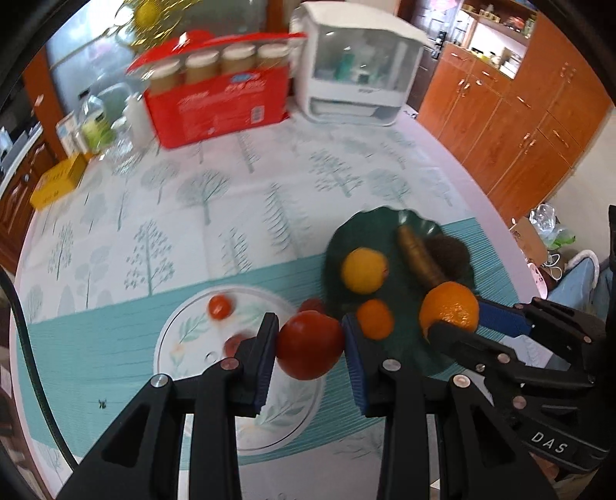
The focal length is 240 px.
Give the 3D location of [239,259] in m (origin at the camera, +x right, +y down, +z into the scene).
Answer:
(-0.089, -0.002, 0.304)

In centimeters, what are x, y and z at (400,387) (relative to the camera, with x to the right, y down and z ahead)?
(3.1, 4.2, 6.6)

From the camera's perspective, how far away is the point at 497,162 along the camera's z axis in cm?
122.6

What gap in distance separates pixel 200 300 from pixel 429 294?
0.829 ft

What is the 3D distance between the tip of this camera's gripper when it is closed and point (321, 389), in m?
0.155

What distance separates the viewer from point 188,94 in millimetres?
305

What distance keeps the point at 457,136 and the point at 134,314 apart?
7.410 ft

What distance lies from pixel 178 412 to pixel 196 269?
25.2 centimetres

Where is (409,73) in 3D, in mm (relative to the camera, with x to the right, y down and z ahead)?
(237, -432, 378)

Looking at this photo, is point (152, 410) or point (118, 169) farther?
point (118, 169)

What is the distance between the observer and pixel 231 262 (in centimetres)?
30.0

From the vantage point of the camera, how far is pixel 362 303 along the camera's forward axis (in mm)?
281

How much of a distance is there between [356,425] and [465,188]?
527 millimetres

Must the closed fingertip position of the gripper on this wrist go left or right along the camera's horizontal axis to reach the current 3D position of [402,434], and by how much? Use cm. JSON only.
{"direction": "right", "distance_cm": 2.6}

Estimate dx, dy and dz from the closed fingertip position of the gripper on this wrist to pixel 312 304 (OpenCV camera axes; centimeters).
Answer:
(0.7, 1.4, 12.9)

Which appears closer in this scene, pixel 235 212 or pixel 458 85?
pixel 235 212

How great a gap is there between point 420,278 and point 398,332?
0.077 m

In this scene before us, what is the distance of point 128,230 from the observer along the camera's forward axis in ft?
0.999

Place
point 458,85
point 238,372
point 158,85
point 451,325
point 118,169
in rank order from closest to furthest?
point 238,372, point 451,325, point 158,85, point 118,169, point 458,85

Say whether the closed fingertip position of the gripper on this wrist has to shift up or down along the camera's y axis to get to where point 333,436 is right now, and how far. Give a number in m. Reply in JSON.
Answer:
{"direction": "down", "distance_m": 0.163}

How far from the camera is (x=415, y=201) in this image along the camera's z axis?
0.393 m

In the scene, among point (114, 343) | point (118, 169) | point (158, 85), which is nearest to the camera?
point (114, 343)

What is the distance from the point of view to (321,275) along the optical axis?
0.306m

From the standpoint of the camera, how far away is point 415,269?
0.291m

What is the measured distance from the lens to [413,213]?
0.340 m

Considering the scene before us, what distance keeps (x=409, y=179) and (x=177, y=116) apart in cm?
46.8

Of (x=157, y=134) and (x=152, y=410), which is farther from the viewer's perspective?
(x=157, y=134)
